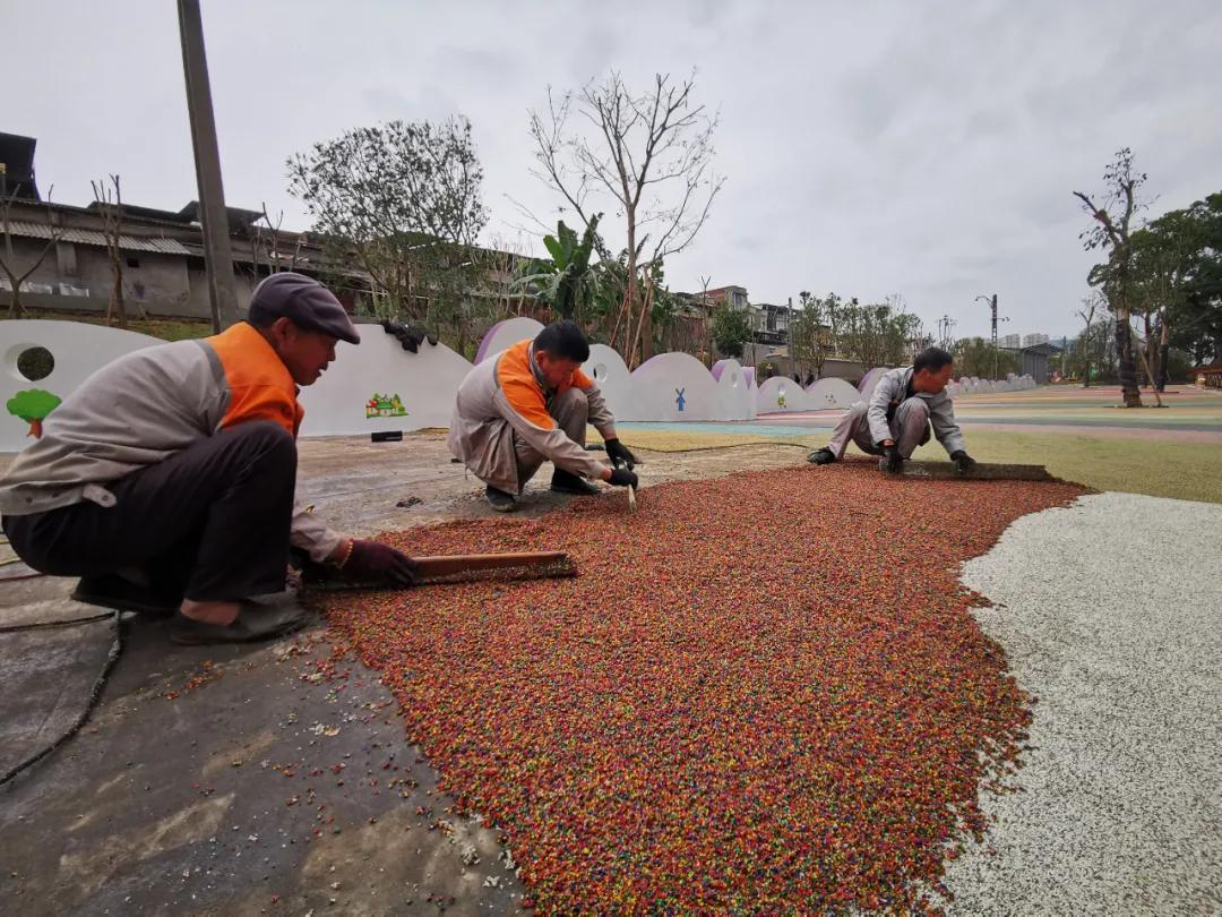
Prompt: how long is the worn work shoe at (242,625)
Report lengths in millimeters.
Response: around 277 millimeters

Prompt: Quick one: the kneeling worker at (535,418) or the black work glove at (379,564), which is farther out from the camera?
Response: the kneeling worker

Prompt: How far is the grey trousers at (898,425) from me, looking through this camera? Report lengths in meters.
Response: around 3.112 meters

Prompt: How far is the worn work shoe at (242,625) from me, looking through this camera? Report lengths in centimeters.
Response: around 132.0 centimeters

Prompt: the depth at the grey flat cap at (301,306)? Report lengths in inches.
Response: around 53.4 inches

